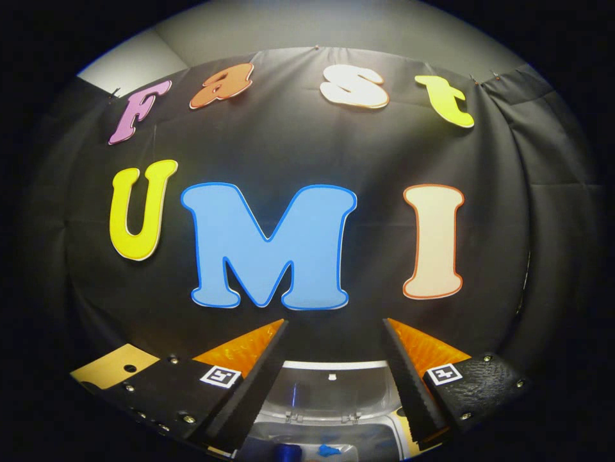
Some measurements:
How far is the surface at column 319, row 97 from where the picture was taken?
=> It's 0.397 metres away.
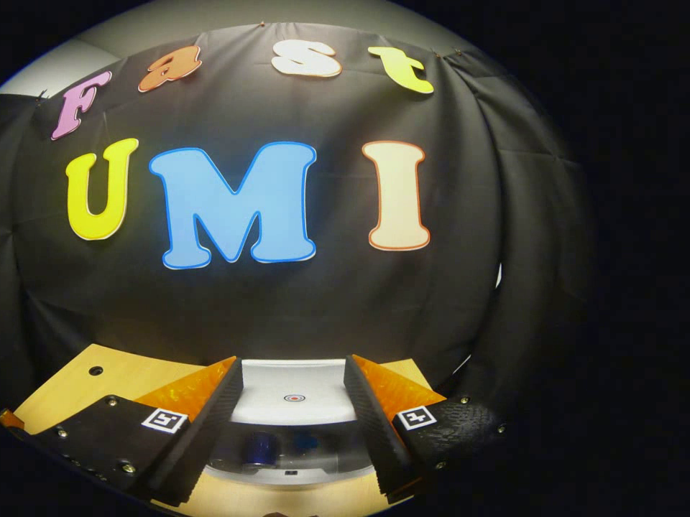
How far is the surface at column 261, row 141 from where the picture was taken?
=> It's 0.391 metres away.
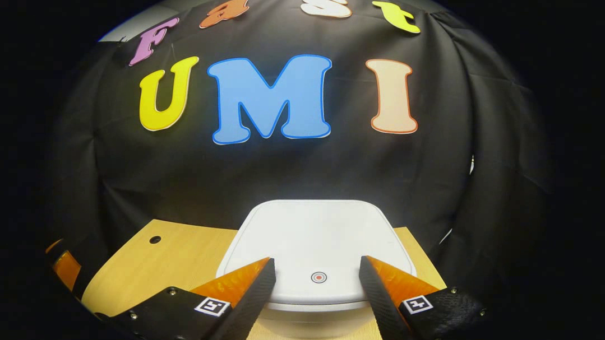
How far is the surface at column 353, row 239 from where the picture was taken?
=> It's 0.197 metres away.
